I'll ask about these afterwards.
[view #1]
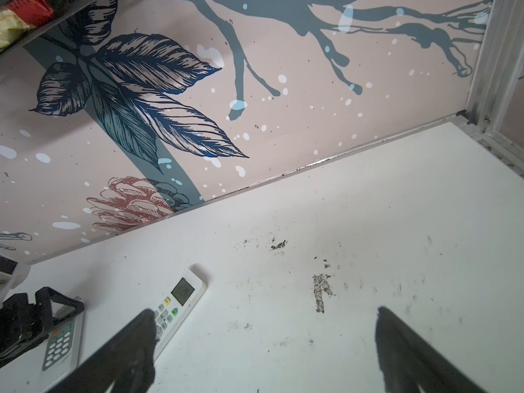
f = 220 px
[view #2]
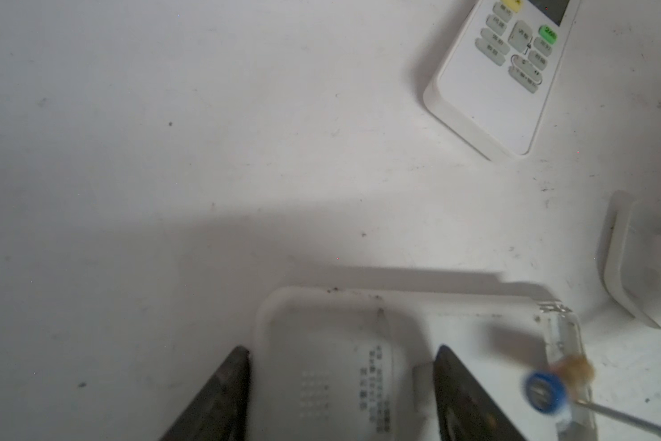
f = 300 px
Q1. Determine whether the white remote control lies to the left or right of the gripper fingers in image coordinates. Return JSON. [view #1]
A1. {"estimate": "left"}

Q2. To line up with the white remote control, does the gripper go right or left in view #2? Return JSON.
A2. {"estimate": "right"}

